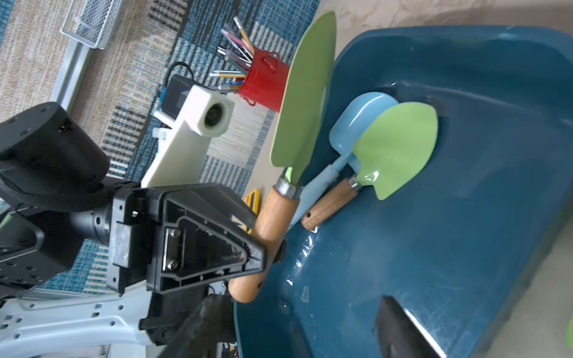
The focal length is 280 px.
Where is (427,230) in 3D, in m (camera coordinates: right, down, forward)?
(0.124, 0.041, 0.246)

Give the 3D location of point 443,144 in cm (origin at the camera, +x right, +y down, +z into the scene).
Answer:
(14.5, -3.0, 25.0)

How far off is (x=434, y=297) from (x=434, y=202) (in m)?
0.07

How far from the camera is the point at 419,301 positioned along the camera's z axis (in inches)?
9.35

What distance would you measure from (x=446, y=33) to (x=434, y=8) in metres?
0.15

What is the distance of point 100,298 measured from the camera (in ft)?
1.35

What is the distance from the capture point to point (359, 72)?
0.32 m

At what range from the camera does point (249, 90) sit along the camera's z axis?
512 mm

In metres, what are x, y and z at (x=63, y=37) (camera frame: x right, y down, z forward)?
(-0.427, -0.255, 0.537)

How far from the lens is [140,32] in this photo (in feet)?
1.89

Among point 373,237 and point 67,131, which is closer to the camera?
point 67,131

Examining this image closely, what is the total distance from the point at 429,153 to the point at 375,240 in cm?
9.8

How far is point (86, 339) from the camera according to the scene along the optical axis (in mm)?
395

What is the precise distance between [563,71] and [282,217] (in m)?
0.18

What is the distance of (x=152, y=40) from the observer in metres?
0.59

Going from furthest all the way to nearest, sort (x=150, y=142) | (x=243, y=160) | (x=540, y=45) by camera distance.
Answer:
1. (x=243, y=160)
2. (x=150, y=142)
3. (x=540, y=45)

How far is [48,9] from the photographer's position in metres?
0.52

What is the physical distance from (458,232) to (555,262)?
60 millimetres

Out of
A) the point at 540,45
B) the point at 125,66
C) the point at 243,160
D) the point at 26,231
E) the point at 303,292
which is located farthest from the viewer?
the point at 243,160

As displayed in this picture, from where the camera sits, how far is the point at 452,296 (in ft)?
0.71

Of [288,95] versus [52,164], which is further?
[52,164]

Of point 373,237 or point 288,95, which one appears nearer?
point 288,95

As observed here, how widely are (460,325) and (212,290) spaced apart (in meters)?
0.39
